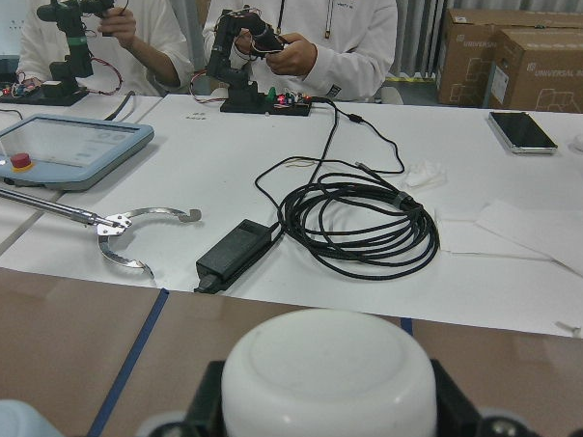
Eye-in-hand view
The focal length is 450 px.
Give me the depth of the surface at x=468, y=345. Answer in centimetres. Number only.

39.6

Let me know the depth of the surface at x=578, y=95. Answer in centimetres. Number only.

227.7

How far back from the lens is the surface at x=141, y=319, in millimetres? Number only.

428

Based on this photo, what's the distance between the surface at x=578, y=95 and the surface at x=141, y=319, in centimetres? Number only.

255.2

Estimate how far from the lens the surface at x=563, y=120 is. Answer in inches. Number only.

36.7

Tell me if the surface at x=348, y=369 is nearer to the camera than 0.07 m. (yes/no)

no

